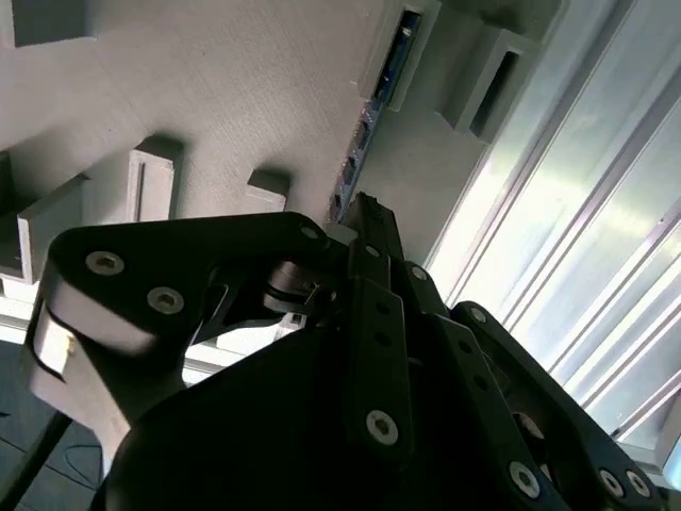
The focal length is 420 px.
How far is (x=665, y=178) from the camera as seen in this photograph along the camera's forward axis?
0.185 m

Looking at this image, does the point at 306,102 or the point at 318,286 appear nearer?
the point at 318,286

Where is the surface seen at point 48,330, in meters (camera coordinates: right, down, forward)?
(-0.053, 0.014, 0.076)

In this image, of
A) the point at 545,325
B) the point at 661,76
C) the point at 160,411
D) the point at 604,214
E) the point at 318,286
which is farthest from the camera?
the point at 545,325

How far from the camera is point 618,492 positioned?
0.254 ft

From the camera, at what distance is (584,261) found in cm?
20.9

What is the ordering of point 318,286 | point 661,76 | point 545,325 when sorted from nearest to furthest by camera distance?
point 318,286
point 661,76
point 545,325

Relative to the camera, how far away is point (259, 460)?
6.0cm

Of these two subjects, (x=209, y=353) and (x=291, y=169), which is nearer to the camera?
(x=291, y=169)

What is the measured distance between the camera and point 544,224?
0.652ft

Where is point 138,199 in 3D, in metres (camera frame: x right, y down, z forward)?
(-0.086, -0.023, 0.180)

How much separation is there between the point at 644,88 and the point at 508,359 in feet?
0.436

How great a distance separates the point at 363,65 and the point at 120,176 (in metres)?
0.115

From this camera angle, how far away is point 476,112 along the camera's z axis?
144 mm

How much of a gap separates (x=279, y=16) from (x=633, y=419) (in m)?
0.314

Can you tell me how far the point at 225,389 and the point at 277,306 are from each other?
45 mm

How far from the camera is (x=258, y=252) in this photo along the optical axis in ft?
0.332

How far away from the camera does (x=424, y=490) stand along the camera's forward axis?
0.066 metres

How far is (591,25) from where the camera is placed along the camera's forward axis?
0.154 meters

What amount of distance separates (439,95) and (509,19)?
0.034 m

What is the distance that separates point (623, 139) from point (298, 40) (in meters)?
0.140

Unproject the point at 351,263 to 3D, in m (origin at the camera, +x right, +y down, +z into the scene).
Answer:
(0.003, 0.003, 0.117)

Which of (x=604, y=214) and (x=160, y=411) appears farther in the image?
(x=604, y=214)
